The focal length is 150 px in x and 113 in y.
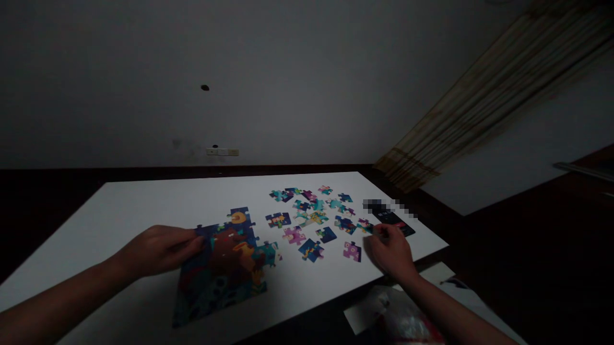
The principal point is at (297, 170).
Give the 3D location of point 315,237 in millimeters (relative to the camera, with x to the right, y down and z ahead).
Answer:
(45, 225, 375)

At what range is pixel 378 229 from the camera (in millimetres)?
400

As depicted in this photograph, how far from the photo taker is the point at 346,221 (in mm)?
441

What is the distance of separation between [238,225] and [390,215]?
477mm

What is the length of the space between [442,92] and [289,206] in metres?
2.137

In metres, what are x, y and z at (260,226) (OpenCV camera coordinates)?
(-0.094, 0.187, 0.373)

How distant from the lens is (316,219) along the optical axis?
42.6 centimetres

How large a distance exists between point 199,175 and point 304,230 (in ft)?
4.078

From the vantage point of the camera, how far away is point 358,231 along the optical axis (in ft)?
1.380

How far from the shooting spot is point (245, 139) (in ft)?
4.629

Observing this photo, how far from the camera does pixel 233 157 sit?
1.372 metres

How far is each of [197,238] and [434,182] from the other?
7.178 ft

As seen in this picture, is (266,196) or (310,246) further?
(266,196)

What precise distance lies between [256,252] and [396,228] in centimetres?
34.8

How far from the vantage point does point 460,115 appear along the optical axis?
4.525 feet

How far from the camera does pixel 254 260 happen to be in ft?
0.988

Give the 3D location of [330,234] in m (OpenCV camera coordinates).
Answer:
(0.087, 0.224, 0.393)

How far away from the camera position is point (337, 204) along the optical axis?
1.635ft

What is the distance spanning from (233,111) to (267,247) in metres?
1.425
